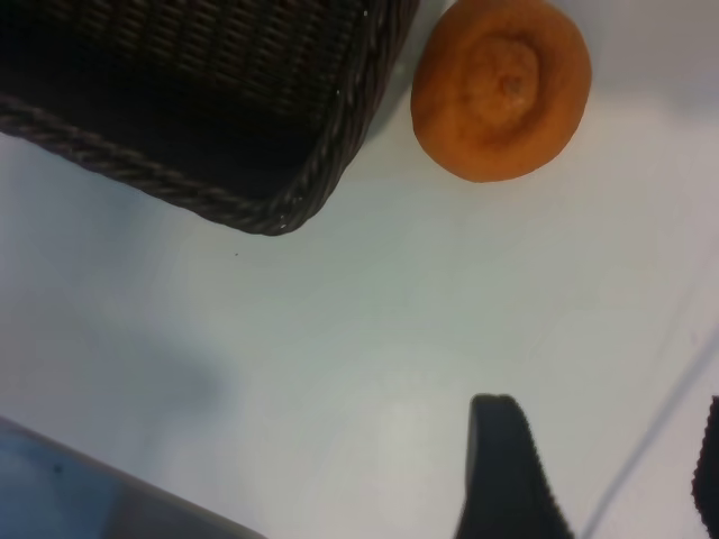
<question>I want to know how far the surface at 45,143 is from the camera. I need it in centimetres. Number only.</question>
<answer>29.2</answer>
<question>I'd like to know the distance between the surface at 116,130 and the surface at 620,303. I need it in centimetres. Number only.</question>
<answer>28.5</answer>
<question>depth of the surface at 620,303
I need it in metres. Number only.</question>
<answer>0.325</answer>
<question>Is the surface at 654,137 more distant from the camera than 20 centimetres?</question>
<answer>Yes.</answer>
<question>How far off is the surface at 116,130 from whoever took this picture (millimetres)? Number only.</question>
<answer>293</answer>
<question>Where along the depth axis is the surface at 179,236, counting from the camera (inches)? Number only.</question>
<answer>14.6</answer>
